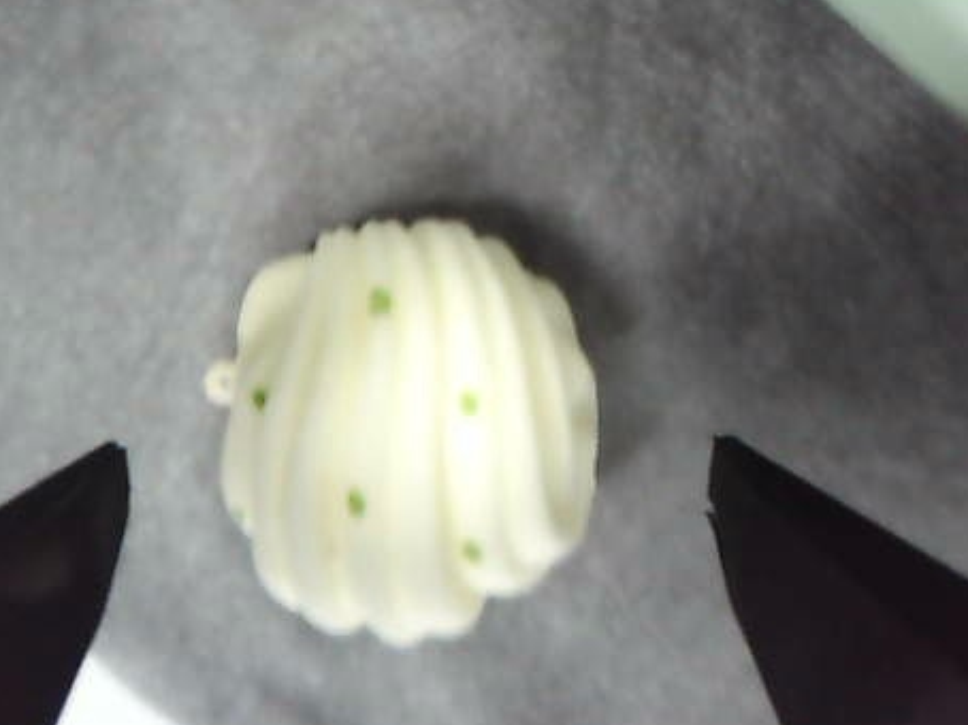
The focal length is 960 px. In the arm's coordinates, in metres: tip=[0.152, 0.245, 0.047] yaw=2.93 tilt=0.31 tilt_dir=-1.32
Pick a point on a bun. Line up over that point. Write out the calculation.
Bun: at (414, 448)
Going straight down, the gripper lands at: (425, 473)
Error right in the picture ≈ -0.001 m
Error up in the picture ≈ 0.004 m
Picture right, in the arm's axes = (cos(yaw), sin(yaw)) = (cos(2.93), sin(2.93)) = (-0.978, 0.210)
Picture up, in the arm's axes = (-sin(yaw), cos(yaw)) = (-0.210, -0.978)
Move = error right × picture right + error up × picture up = -0.001 × (-0.978, 0.210) + 0.004 × (-0.210, -0.978) = (0.000, -0.004) m
Target = tip + move = (0.152, 0.245) + (0.000, -0.004) = (0.152, 0.241) m
Length of the move = √(0.000² + (-0.004)²) = 0.004 m
Lined up before the move (within 0.02 m)? 0.004 < 0.02, so yes
